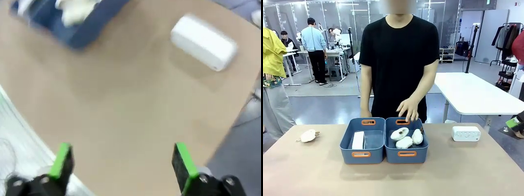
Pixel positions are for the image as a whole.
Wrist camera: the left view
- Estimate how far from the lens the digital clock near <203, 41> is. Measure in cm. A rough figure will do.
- The camera is 32 cm from the digital clock near <203, 41>.
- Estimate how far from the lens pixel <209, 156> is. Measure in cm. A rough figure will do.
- The camera is 35 cm from pixel <209, 156>.
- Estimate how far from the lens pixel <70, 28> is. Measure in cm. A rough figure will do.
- The camera is 49 cm from pixel <70, 28>.
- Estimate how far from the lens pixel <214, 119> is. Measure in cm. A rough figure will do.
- The camera is 36 cm from pixel <214, 119>.
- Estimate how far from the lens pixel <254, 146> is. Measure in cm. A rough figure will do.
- The camera is 97 cm from pixel <254, 146>.
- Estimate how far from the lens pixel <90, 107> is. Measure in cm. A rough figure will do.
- The camera is 42 cm from pixel <90, 107>.
